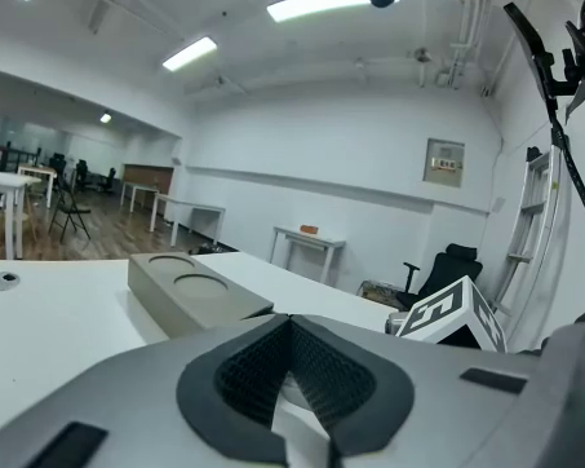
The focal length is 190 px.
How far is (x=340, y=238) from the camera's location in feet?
8.448

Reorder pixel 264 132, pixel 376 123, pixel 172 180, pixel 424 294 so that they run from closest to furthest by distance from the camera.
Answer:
pixel 424 294
pixel 376 123
pixel 264 132
pixel 172 180

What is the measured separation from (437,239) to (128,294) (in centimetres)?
260.5

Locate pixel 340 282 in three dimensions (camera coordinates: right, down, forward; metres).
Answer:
(0.644, 0.659, 2.582)

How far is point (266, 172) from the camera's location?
9.892ft

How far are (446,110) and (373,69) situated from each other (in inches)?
43.80

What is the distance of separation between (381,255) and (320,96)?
2474 millimetres

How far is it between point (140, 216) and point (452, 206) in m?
5.921

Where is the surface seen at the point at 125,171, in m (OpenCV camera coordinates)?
(-5.230, -1.896, 4.797)

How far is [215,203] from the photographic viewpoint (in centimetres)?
362.4

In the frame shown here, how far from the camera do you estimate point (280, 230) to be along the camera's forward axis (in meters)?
2.297

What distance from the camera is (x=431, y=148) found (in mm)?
1947

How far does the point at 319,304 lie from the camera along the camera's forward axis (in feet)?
1.531

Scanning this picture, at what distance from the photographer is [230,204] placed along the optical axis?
3.439 meters

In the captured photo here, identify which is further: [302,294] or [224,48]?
[224,48]

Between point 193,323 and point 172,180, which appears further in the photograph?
point 172,180

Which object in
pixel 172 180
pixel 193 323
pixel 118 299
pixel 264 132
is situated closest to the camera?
pixel 193 323

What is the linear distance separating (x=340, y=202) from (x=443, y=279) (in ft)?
5.069

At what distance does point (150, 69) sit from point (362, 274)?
17.917ft

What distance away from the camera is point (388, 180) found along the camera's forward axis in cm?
221.4

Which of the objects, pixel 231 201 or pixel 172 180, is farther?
pixel 172 180

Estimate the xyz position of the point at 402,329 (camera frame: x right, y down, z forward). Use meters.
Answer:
(0.086, 0.076, 0.136)

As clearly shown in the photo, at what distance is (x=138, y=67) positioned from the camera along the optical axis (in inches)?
96.56
